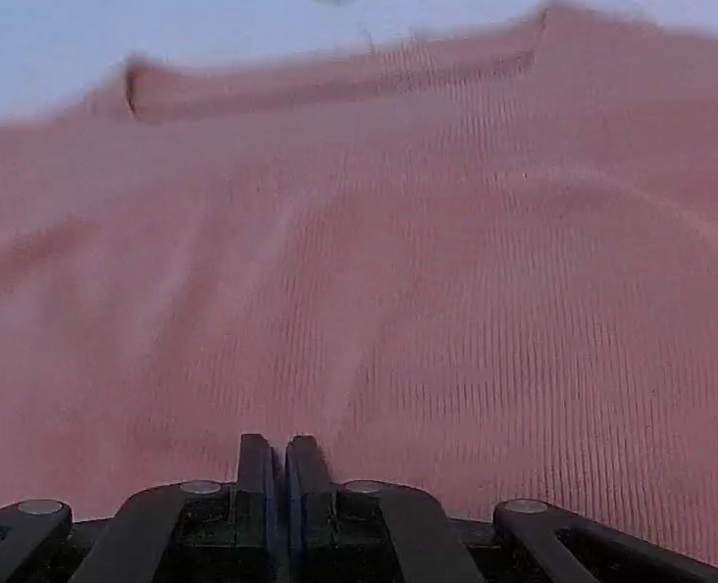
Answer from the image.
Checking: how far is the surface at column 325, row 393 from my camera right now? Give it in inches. 7.2 in
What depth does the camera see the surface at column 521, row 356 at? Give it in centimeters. 17.7 cm
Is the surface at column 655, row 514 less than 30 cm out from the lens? yes
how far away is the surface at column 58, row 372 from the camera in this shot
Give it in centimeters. 20.4 cm
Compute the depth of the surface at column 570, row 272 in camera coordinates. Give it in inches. 7.4 in
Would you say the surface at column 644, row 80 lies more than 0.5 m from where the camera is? no
